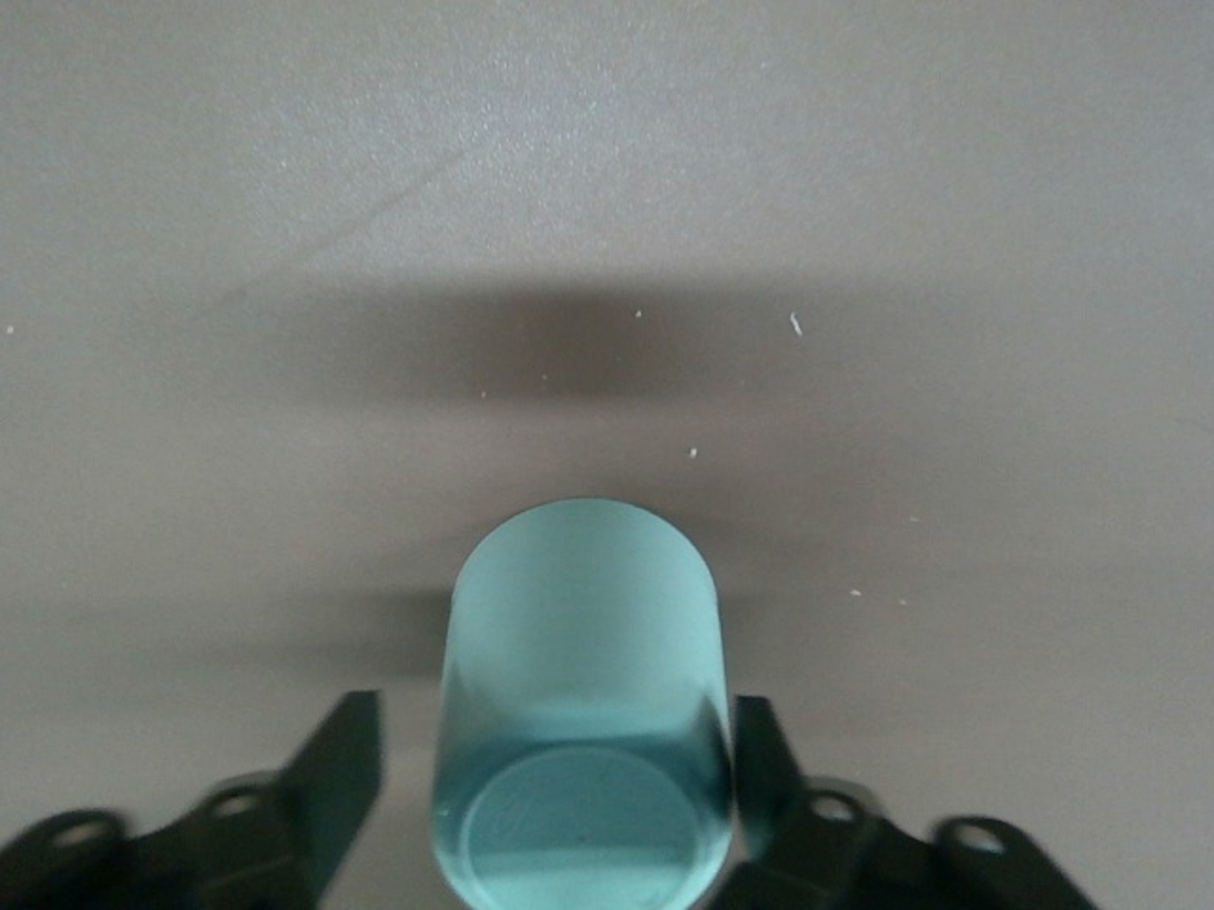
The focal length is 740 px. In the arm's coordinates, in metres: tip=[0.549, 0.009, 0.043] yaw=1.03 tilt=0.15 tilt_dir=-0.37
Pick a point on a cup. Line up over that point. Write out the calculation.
Cup: at (579, 626)
Going straight down, the gripper lands at: (563, 724)
Gap right in the image: about 0.004 m
Gap up in the image: about 0.029 m
Image right, in the arm's axes = (cos(yaw), sin(yaw)) = (cos(1.03), sin(1.03)) = (0.515, 0.857)
Image up, in the arm's axes = (-sin(yaw), cos(yaw)) = (-0.857, 0.515)
Move = gap right * image right + gap up * image up = 0.004 * (0.515, 0.857) + 0.029 * (-0.857, 0.515) = (-0.023, 0.018) m
New position = tip + move = (0.549, 0.009) + (-0.023, 0.018) = (0.526, 0.027) m
Length of the move = sqrt((-0.023)^2 + 0.018^2) = 0.029 m
Lined up before moving (within 0.02 m)? 0.029 >= 0.02, so no
